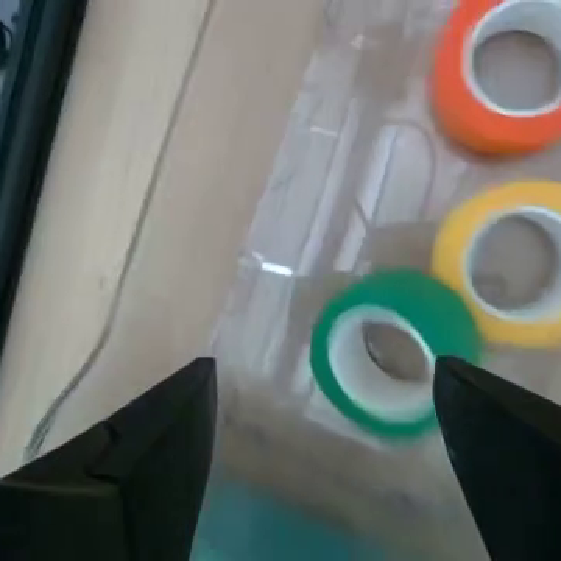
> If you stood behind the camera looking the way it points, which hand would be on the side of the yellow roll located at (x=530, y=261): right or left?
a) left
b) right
b) right
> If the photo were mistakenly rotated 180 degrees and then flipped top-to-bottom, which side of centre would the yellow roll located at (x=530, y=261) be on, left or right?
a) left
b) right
a) left
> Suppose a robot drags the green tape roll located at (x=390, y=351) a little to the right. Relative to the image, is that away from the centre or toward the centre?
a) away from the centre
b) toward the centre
a) away from the centre
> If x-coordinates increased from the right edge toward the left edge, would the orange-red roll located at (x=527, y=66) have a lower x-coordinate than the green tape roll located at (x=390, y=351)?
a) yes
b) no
a) yes
